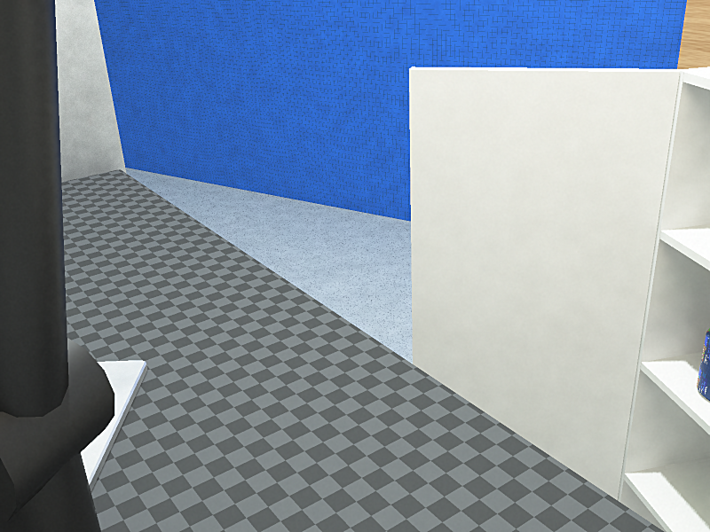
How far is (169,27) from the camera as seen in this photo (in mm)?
3797

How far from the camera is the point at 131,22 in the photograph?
393.5cm

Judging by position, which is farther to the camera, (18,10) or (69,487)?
(69,487)

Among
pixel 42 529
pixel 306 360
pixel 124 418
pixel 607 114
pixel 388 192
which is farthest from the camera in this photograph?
pixel 388 192

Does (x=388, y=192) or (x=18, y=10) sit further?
(x=388, y=192)

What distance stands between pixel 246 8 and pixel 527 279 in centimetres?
280.0

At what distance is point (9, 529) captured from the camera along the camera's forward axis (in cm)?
44.5

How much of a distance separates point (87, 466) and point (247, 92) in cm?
321.1

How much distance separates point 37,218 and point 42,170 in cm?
2.5

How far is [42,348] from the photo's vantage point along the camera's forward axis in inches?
15.68

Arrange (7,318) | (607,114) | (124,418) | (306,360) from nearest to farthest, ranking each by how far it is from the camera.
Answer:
1. (7,318)
2. (124,418)
3. (306,360)
4. (607,114)

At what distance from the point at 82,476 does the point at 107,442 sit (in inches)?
9.67

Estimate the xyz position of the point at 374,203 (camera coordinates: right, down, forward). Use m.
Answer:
(0.097, -0.304, 3.519)

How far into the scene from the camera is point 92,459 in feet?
2.23

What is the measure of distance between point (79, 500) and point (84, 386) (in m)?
0.08

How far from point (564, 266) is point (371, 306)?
1645 mm

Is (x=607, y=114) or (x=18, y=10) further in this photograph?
(x=607, y=114)

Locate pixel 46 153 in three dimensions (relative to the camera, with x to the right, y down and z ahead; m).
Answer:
(-0.149, -0.054, 0.350)

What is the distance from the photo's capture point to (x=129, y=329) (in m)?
0.93

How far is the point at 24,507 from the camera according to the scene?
1.438ft

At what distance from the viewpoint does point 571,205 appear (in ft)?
3.42

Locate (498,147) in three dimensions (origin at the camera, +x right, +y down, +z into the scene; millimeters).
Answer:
(205, -170, 1037)

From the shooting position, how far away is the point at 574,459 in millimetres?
1227
